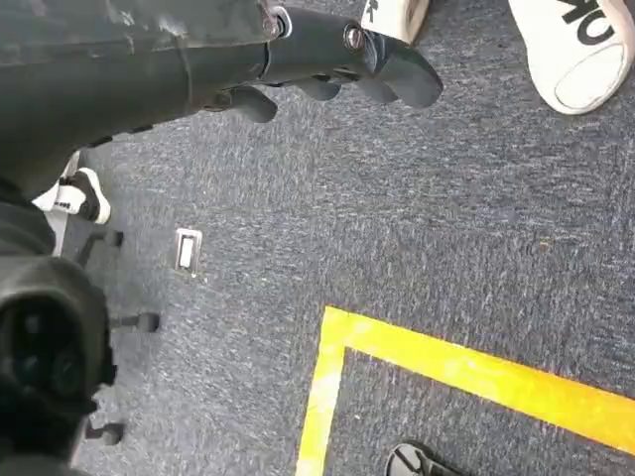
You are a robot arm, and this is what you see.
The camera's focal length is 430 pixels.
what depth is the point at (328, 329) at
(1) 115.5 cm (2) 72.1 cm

(2) 72.1 cm

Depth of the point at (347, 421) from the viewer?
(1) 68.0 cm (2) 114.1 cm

(1) 68.0 cm

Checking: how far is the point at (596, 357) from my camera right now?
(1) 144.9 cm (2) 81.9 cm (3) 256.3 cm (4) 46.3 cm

(4) 46.3 cm

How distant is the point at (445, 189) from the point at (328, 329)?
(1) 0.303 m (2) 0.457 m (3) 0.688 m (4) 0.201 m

(1) 0.303 m

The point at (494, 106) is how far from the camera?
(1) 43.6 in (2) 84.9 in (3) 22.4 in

(3) 22.4 in

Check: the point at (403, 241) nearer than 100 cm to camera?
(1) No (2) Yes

(2) Yes

